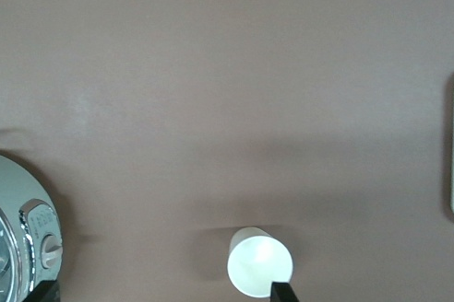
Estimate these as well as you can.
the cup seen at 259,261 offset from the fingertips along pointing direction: 268 mm.
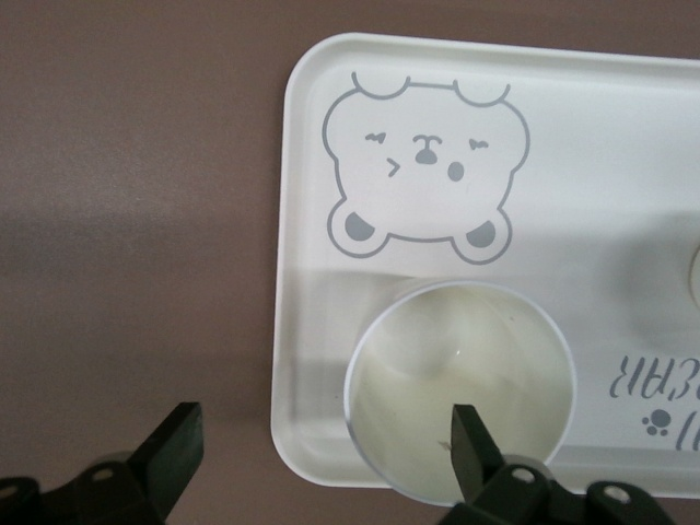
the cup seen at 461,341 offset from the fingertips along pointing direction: 59 mm.
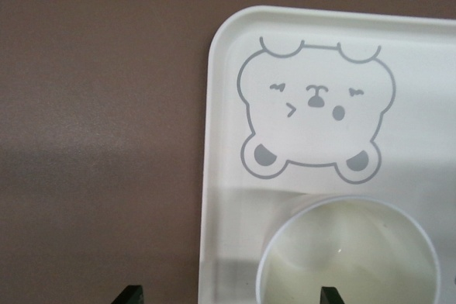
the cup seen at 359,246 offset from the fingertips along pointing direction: 35 mm.
